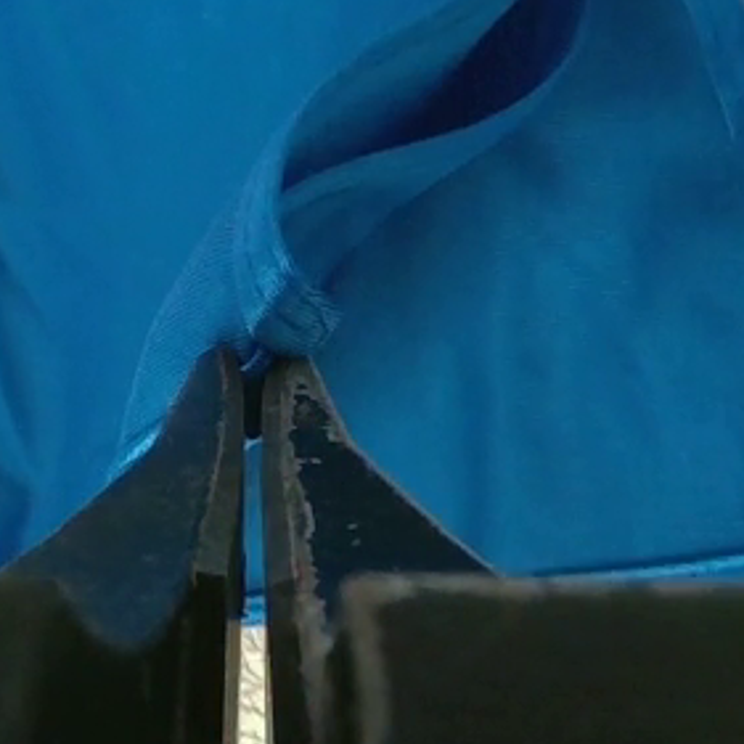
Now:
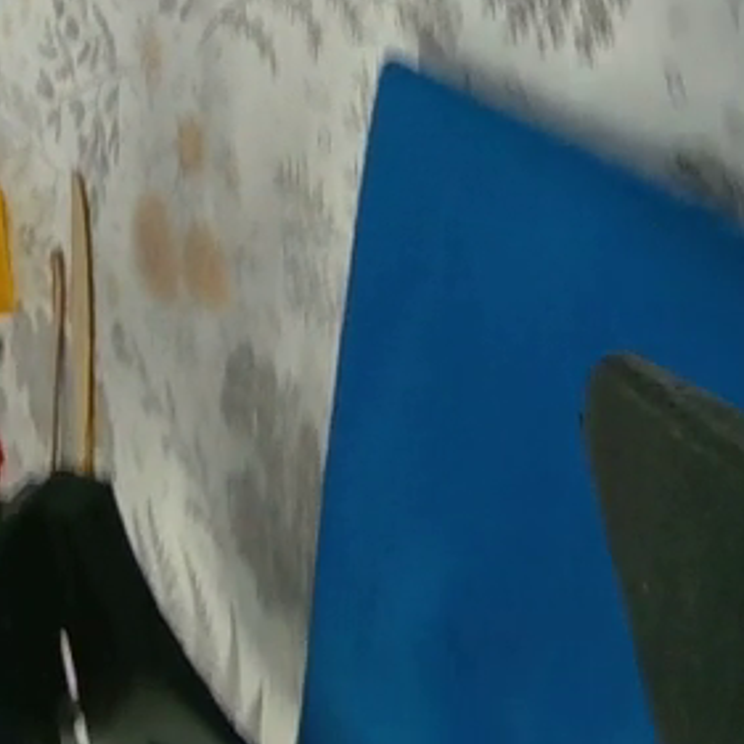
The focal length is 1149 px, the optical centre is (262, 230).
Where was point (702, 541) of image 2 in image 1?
on the gripper
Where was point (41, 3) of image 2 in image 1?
out of view
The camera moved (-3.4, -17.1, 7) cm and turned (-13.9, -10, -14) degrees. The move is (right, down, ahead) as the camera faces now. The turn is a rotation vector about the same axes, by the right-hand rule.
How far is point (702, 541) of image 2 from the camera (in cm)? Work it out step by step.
In image 1: it moves with the camera, so can't triangulate
Depth by eye ≈ 10.8 cm
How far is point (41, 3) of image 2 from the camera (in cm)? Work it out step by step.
In image 1: out of view, so can't triangulate
Depth by eye ≈ 47.9 cm
